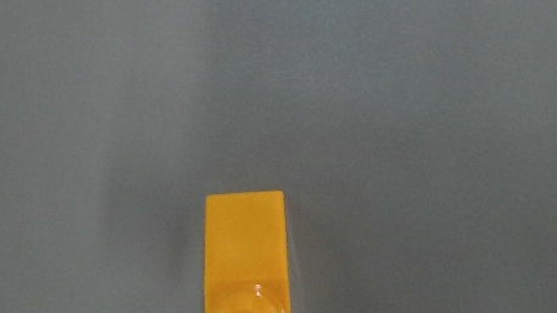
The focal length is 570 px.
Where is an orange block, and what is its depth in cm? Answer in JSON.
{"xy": [246, 266], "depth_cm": 21.0}
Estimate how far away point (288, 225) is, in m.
0.246
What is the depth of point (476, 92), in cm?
24.8
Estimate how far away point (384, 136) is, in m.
0.248
